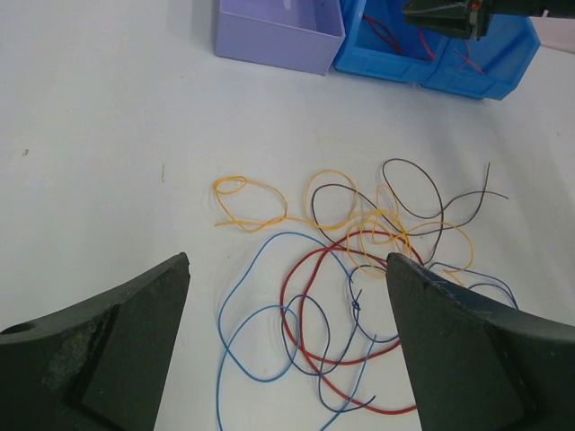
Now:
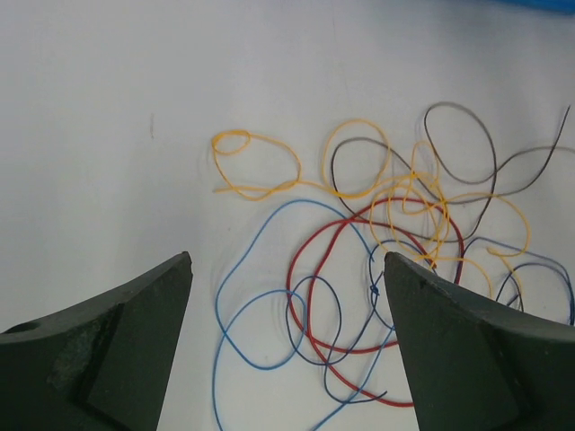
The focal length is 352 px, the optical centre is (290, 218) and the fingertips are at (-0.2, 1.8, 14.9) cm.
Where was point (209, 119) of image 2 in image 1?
[212, 167]
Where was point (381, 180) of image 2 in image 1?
[353, 215]
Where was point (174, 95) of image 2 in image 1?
[183, 148]
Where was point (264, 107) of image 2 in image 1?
[256, 159]
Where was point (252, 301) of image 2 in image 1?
[251, 318]
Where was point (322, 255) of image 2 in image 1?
[309, 277]
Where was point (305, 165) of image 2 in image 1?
[291, 204]
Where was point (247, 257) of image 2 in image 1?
[245, 280]
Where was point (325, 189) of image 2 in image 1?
[308, 223]
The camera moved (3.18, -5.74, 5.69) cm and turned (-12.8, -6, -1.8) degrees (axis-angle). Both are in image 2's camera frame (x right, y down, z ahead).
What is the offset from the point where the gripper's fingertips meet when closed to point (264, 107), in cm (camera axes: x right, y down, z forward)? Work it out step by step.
In image 1: (256, 159)
Lens distortion: small
Without the rotation = (256, 159) rotated by (12.8, 6, 1.8) degrees = (295, 73)
Parallax in y = 73 − 107 = -34 px
Pixels from centre = 73 − 218 = -145 px
Depth = (focal length × move down − pixels from centre × move ahead) / parallax = (352 × (-5.74) − (-145) × 5.69) / (-34) = (-2020.48 − (-825.05)) / (-34) = -1195.43 / (-34) = 35.2 cm
Right of the camera = (x − centre x) × depth / focal length = (264 − 290) × 35.2 / 352 = -2.6 cm
Down from the camera = (y − centre y) × depth / focal length = (107 − 218) × 35.2 / 352 = -11.1 cm
From the fingertips = (right, down, depth) − fingertips = (-2.6, -11.1, 35.2) − (-0.2, 1.8, 14.9) = (-2.4, -12.9, 20.3) cm
Between the fingers? no
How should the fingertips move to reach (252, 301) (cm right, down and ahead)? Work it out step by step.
In image 1: (251, 318)
Lens distortion: small
Without the rotation = (251, 318) rotated by (12.8, 6, 1.8) degrees = (287, 236)
Parallax in y = 236 − 301 = -65 px
Pixels from centre = 236 − 218 = 18 px
Depth = (focal length × move down − pixels from centre × move ahead) / parallax = (352 × (-5.74) − 18 × 5.69) / (-65) = (-2020.48 − 102.42) / (-65) = -2122.9 / (-65) = 32.7 cm
Right of the camera = (x − centre x) × depth / focal length = (252 − 290) × 32.7 / 352 = -3.5 cm
Down from the camera = (y − centre y) × depth / focal length = (301 − 218) × 32.7 / 352 = 7.7 cm
From the fingertips = (right, down, depth) − fingertips = (-3.5, 7.7, 32.7) − (-0.2, 1.8, 14.9) = (-3.3, 5.9, 17.8) cm
Between the fingers? no
